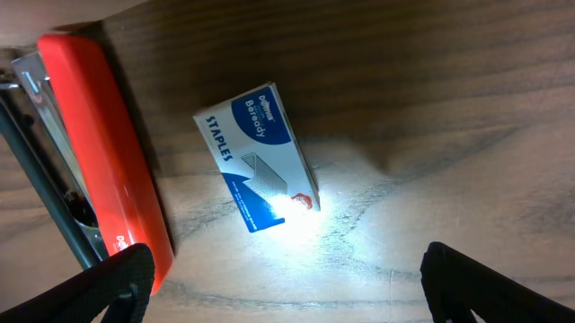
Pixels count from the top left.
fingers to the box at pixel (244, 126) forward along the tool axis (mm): 26
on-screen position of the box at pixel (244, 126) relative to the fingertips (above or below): above
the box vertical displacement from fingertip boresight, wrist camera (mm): up by 39
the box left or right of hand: left
